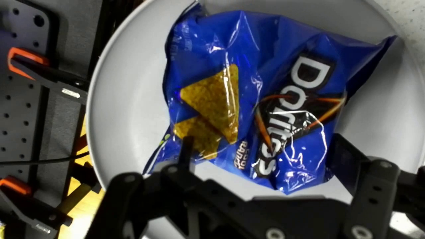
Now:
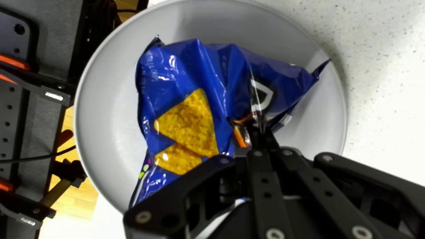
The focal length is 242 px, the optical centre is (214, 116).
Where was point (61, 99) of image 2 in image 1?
[78, 96]
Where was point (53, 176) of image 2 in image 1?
[72, 179]
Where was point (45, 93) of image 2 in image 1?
[62, 90]
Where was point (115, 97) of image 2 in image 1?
[135, 93]
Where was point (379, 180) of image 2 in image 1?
on the gripper
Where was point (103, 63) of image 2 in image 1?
[122, 52]
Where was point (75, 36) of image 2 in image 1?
[97, 28]
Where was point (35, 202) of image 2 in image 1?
[52, 208]
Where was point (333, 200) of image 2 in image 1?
on the gripper
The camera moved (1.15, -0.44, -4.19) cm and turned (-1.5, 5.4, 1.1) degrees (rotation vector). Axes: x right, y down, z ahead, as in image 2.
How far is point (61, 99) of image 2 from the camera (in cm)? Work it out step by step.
In image 1: (78, 96)
Lens distortion: small
With the camera's turn undone = (78, 96) rotated by (1.5, -5.4, -1.1) degrees = (45, 91)
Shift in x = 45 - 61 = -16 px
Pixels from centre = 45 - 214 = -169 px
Depth = (focal length · move right - pixels from centre · move ahead) / shift = (242 · 1.15 - (-169) · (-4.19)) / (-16) = (278.3 - 708.11) / (-16) = -429.81 / (-16) = 26.9 cm
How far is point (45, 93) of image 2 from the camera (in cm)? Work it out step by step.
In image 1: (62, 90)
Lens distortion: small
With the camera's turn undone = (62, 90) rotated by (1.5, -5.4, -1.1) degrees = (27, 85)
Shift in x = 27 - 45 = -18 px
Pixels from centre = 27 - 214 = -187 px
Depth = (focal length · move right - pixels from centre · move ahead) / shift = (242 · 1.15 - (-187) · (-4.19)) / (-18) = (278.3 - 783.53) / (-18) = -505.23 / (-18) = 28.1 cm
